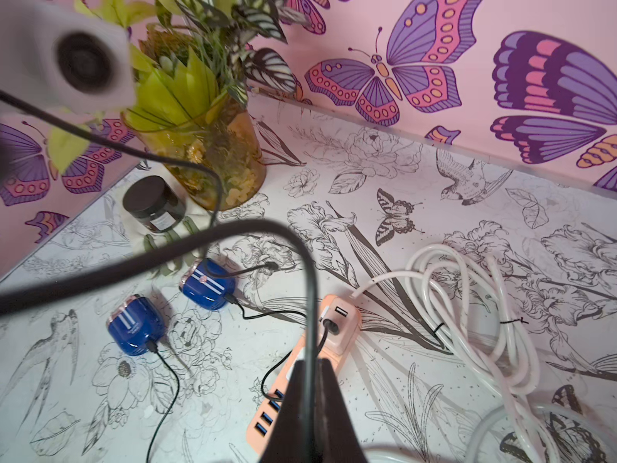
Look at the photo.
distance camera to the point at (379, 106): 49.1 centimetres
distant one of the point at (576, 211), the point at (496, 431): the point at (576, 211)
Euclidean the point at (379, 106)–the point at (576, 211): 33.2 centimetres
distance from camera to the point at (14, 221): 51.2 centimetres
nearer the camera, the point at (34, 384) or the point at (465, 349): the point at (465, 349)
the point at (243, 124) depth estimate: 39.4 centimetres
